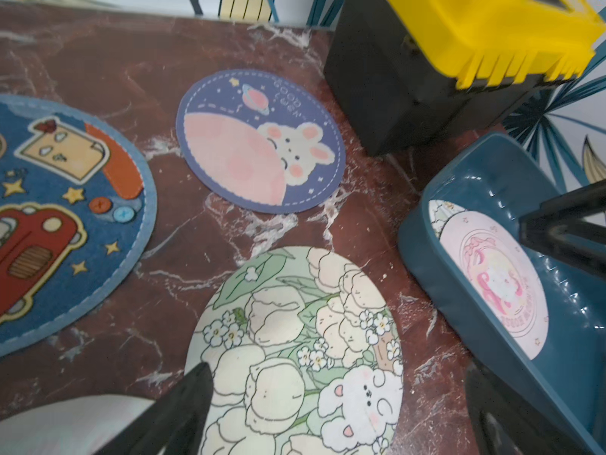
Query: Sideways and up-down adjustment to point the claw at the blue car coaster at (53, 220)? Use inches. Roughly is fine.
Result: left by 8 inches, up by 0 inches
Query: How far forward is the blue car coaster at (53, 220), measured from the fingertips along where the gripper points? Use inches. Roughly is fine.
Result: roughly 4 inches
